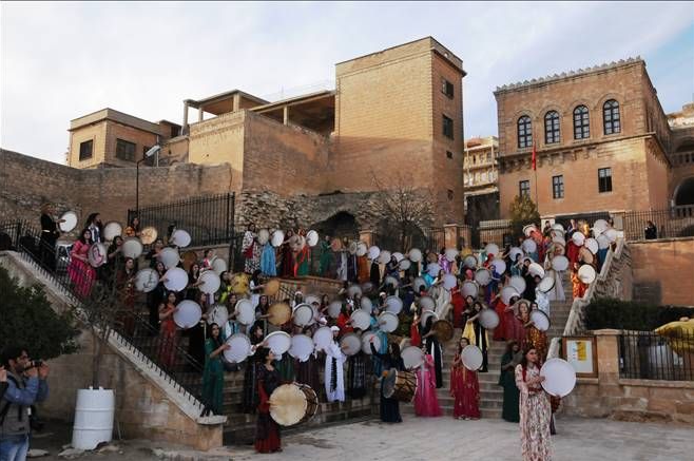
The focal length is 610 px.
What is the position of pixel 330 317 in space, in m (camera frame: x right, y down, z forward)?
(-0.36, 1.90, 13.36)

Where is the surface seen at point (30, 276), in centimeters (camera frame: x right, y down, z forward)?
(-625, 91, 1201)

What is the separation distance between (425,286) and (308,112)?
2829 centimetres

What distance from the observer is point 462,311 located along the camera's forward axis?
50.9ft

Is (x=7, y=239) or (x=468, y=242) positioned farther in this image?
(x=468, y=242)

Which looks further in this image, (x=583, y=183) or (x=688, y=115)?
(x=688, y=115)

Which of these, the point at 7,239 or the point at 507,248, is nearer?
the point at 7,239

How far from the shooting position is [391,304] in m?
14.5

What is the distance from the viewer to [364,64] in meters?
38.7

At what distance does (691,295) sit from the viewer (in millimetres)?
23732

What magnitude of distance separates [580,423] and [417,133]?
1042 inches

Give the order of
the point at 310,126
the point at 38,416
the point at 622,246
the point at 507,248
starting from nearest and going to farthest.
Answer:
1. the point at 38,416
2. the point at 507,248
3. the point at 622,246
4. the point at 310,126

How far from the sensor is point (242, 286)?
1348 centimetres

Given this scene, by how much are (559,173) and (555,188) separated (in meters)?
0.89

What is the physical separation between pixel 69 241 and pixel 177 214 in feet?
17.6

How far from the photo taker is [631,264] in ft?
79.2

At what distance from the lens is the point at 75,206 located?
32.3 m

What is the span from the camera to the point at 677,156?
4032 centimetres

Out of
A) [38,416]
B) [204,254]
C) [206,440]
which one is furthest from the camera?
[204,254]

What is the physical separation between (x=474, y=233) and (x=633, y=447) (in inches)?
934

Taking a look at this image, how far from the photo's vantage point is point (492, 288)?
1651 centimetres

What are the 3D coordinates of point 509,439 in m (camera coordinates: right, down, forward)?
(2.61, 3.35, 9.76)

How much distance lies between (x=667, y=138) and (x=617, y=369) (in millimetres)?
34249
